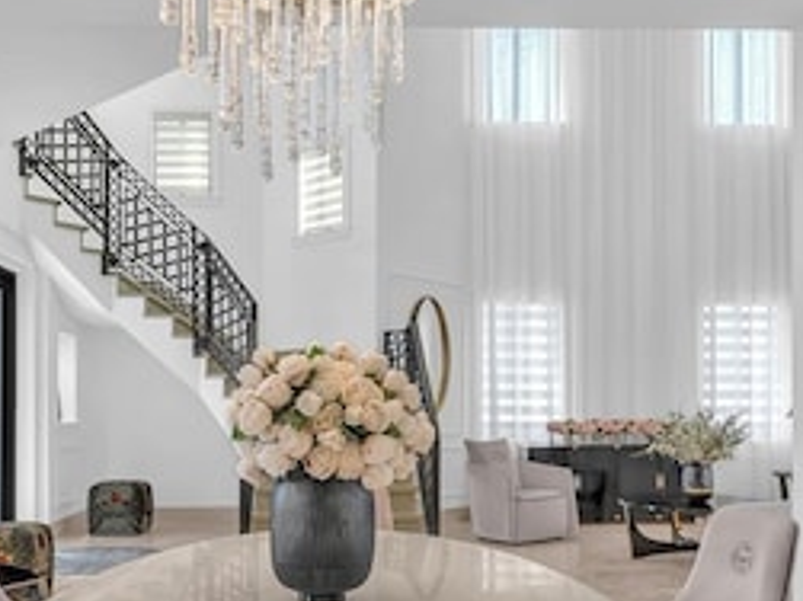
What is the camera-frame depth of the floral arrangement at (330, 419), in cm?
162.7
